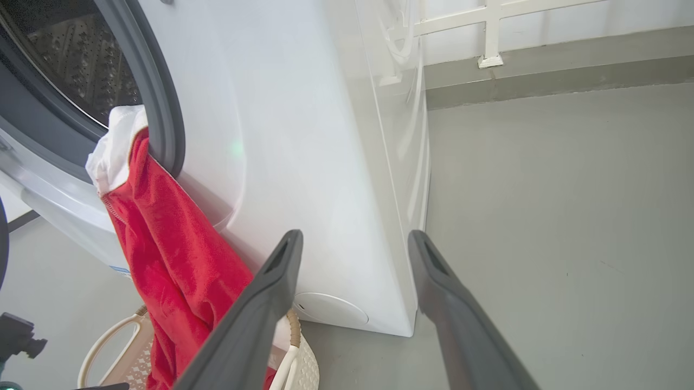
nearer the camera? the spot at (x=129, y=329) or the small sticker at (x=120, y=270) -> The spot at (x=129, y=329)
